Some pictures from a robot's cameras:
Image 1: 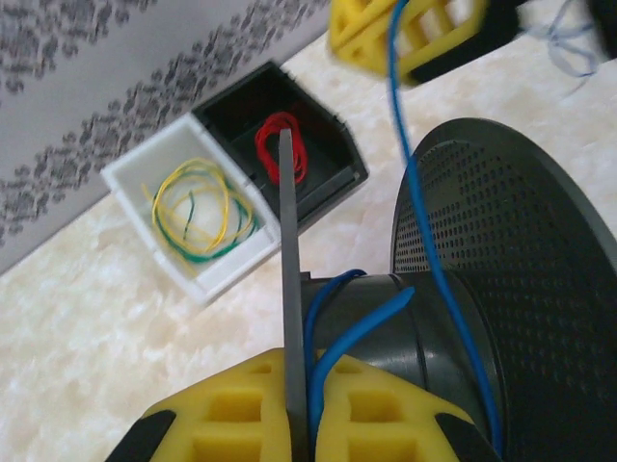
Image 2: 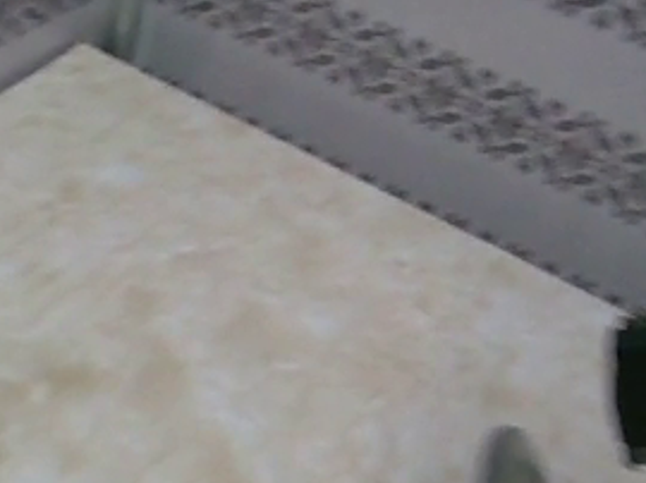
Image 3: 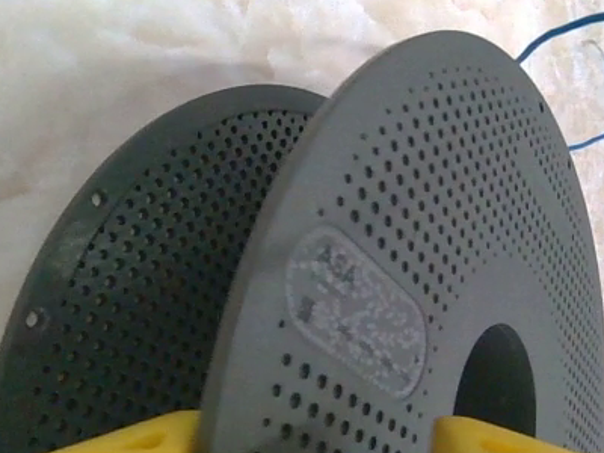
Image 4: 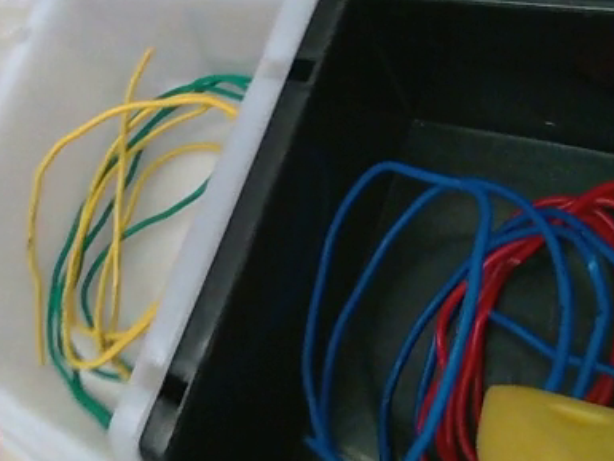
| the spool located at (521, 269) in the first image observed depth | 12 cm. |
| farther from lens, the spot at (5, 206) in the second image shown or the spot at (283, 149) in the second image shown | The spot at (283, 149) in the second image shown. |
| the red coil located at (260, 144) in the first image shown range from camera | 49 cm. |
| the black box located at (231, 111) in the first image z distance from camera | 47 cm. |
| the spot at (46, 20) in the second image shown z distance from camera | 78 cm. |
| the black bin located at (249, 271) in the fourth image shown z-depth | 16 cm. |
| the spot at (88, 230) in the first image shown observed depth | 48 cm. |
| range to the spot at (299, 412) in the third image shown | 9 cm. |
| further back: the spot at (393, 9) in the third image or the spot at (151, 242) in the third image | The spot at (393, 9) in the third image. |
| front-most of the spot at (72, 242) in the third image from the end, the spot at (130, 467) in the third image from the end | The spot at (130, 467) in the third image from the end. |
